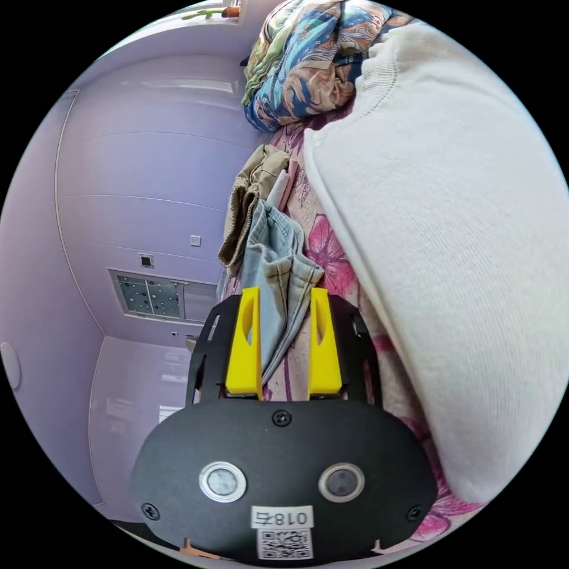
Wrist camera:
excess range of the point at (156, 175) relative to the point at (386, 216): 0.765 meters.
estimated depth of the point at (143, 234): 1.083 meters.
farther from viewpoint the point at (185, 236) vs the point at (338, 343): The point at (185, 236).
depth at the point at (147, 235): 1.104 meters.
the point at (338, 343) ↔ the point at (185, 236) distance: 1.529 meters.
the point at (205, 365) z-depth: 0.066 meters.
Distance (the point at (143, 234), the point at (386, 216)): 1.710 meters.
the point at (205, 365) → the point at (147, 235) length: 1.647 meters.
